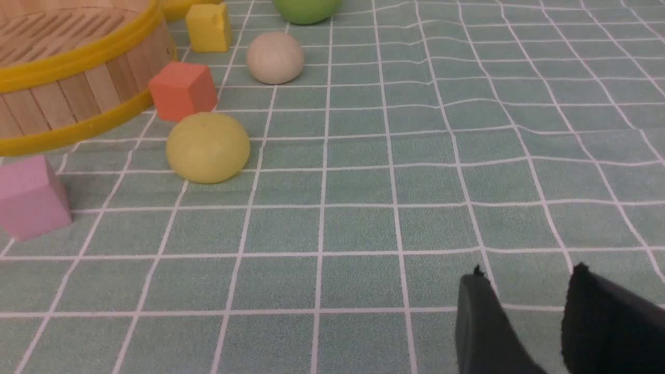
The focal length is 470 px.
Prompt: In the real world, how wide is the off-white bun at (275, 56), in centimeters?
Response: It's about 5.1 cm across.

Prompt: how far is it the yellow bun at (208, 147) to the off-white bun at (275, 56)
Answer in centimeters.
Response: Looks like 13.5 cm.

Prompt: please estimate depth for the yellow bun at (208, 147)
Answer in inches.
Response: 12.4 in, roughly.

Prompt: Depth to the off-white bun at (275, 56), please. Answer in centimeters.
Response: Close to 41.2 cm.

